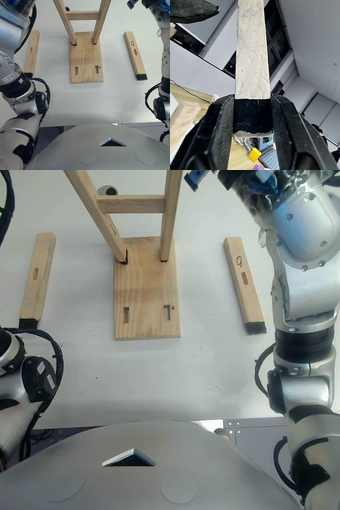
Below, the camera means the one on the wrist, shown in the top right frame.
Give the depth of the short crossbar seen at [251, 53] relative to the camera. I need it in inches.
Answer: 4.4
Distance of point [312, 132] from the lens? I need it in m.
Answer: 0.059
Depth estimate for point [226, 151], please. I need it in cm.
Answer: 6.6
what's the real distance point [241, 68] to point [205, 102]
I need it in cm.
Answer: 109.3
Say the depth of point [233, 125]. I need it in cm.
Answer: 9.0
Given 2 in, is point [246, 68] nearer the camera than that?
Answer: no
